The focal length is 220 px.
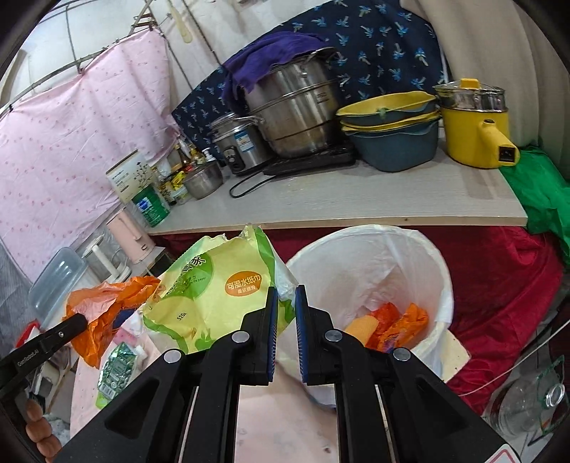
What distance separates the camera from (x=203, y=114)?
1032mm

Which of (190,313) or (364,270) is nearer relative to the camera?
(190,313)

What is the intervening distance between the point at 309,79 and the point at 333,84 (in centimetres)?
8.0

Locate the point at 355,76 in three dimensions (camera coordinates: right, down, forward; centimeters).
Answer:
(26.0, -61.9, 64.4)

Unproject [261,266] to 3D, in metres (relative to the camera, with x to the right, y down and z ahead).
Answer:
(-0.015, 0.016, 0.130)

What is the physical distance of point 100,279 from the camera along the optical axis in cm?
72.1

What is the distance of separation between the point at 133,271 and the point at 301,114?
0.897m

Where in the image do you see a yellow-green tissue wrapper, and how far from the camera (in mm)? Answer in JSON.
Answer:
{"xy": [214, 295], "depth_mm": 136}

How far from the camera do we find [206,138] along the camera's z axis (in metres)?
1.180

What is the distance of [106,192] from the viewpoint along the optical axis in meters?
0.855

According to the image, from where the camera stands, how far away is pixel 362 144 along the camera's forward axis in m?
0.414

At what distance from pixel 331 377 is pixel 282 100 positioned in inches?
22.21

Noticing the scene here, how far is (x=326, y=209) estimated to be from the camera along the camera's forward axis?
1.322 ft

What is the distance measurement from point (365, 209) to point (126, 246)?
3.165ft

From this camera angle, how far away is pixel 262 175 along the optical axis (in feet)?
2.442

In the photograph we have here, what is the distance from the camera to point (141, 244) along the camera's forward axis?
32.81 inches

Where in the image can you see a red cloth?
(499, 285)

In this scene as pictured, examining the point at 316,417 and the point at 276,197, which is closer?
the point at 316,417

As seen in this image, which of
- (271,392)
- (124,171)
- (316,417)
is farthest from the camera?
(124,171)

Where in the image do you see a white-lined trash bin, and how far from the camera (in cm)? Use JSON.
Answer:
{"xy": [442, 270], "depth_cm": 21.3}
